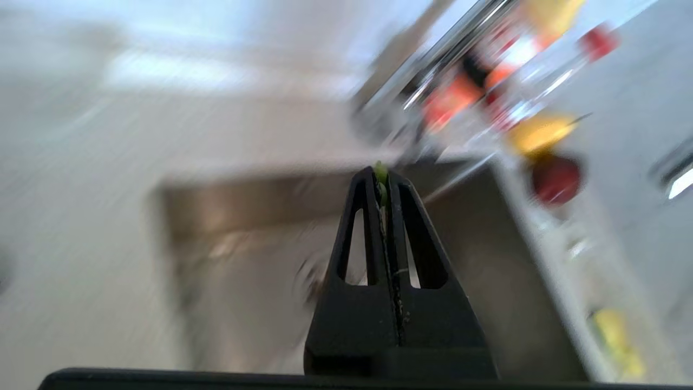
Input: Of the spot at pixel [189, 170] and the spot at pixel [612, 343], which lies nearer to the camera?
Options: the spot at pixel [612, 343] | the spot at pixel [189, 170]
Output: the spot at pixel [189, 170]
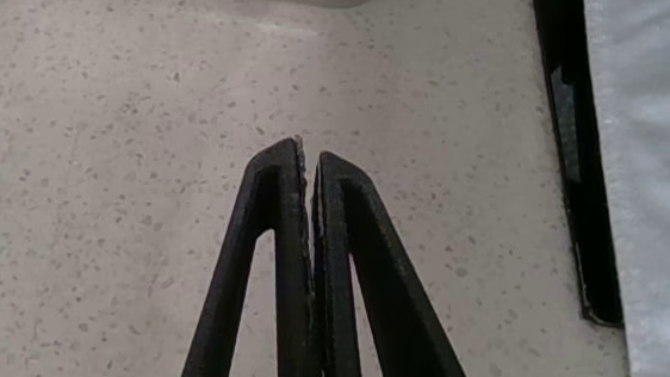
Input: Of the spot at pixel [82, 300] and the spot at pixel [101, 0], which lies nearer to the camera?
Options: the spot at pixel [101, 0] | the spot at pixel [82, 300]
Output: the spot at pixel [82, 300]
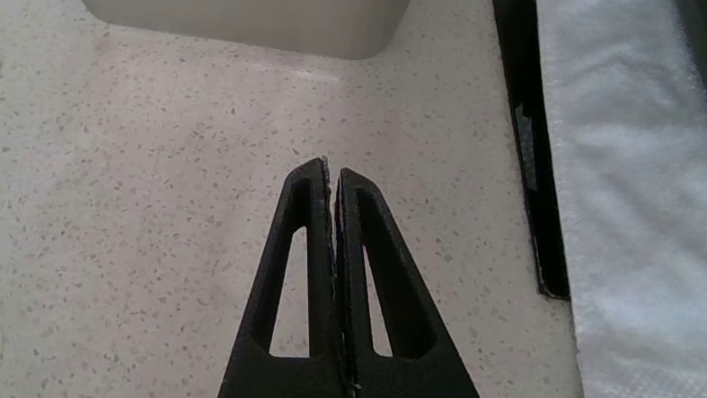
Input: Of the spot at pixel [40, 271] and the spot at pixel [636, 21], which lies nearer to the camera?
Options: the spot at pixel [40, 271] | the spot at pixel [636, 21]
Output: the spot at pixel [40, 271]
